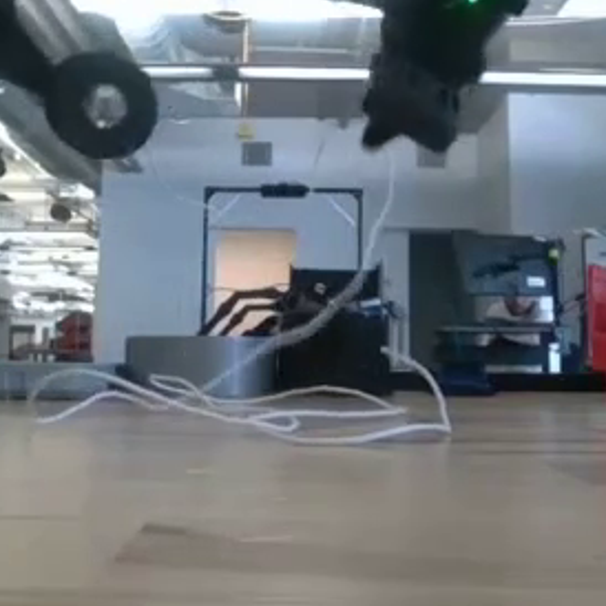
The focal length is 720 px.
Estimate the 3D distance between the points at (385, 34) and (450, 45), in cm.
6.2
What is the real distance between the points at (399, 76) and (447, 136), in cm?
4.1
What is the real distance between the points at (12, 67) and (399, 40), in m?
0.245
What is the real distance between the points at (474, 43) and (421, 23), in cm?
3.3
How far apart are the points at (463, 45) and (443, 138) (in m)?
0.071
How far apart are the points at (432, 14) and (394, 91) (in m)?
0.070
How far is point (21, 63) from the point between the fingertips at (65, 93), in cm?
3.5
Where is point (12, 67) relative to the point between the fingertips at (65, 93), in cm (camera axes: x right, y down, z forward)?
-2.4, -0.8, -2.9
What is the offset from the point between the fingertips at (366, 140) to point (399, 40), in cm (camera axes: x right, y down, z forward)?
1.7, -5.5, -4.4
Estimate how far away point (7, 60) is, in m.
0.447
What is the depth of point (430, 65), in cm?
39.9
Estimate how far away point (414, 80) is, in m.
0.381
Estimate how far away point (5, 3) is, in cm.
43.1
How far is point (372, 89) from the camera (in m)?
0.380
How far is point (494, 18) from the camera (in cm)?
40.9
